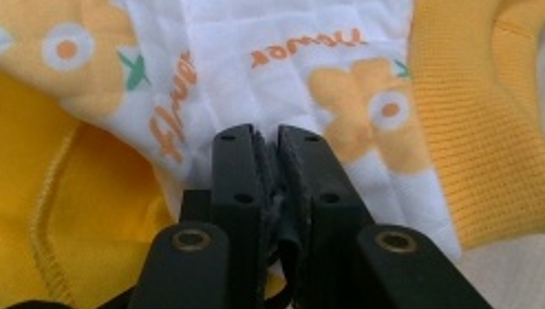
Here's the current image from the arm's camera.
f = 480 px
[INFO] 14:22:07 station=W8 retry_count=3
1. Please give distance of the point at column 102, row 54 from the flower-print quilted garment at column 199, row 1.
about 3.5 cm
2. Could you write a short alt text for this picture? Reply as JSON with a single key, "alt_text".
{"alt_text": "A black gripper over yellow and white fabric printed with orange flowers"}
3. What distance is there between the point at column 444, row 206 and the point at column 475, row 230?
about 0.8 cm
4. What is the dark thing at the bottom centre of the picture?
It is a black two-fingered gripper.
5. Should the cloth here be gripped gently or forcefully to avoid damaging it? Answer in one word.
Gently
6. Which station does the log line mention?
The log line mentions station W8.
